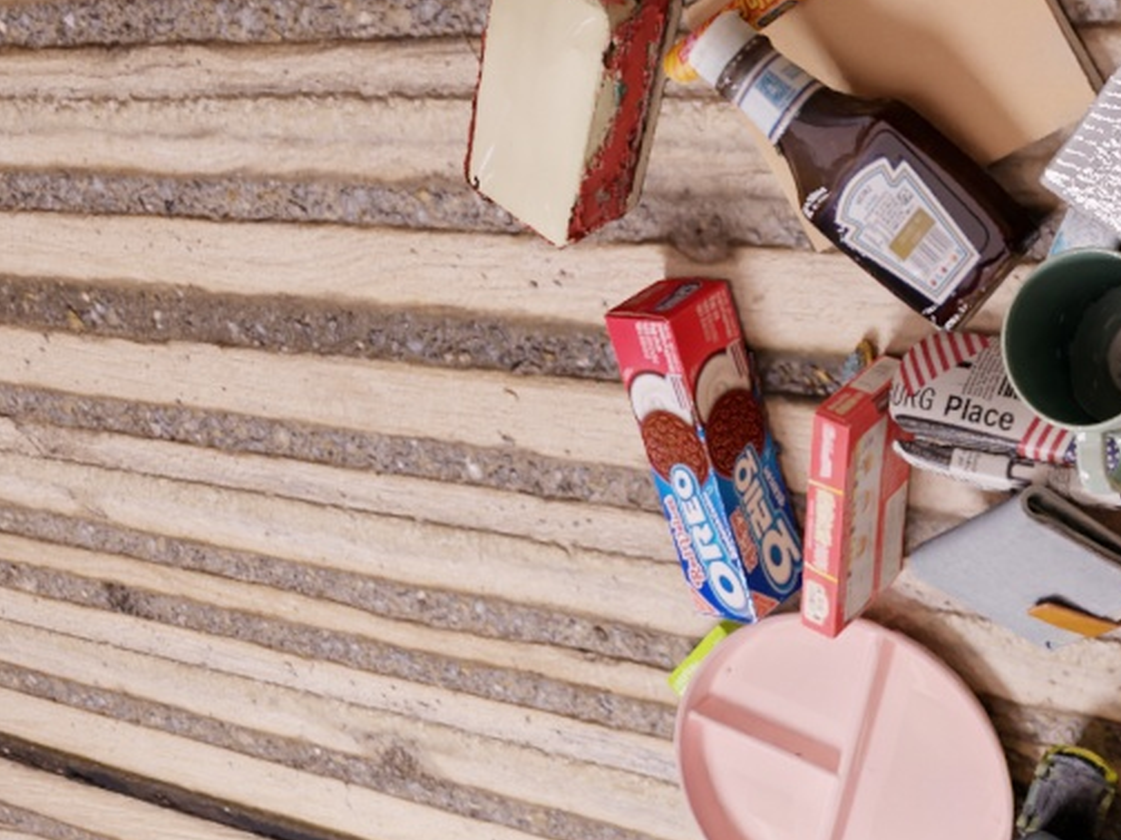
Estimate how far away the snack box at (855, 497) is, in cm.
115.8
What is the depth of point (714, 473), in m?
1.193
